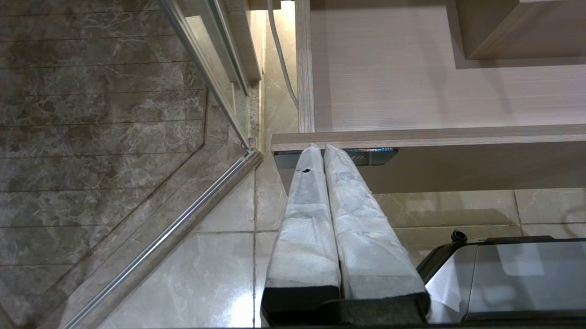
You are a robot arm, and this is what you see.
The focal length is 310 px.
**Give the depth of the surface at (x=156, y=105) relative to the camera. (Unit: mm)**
~703 mm.

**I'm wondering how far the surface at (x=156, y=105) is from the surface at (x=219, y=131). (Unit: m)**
~0.165 m.

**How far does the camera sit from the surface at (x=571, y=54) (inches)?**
~17.4 in.

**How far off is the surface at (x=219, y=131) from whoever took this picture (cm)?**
~68.7 cm.

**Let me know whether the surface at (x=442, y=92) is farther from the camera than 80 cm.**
No.

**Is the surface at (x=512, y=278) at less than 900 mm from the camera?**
Yes.

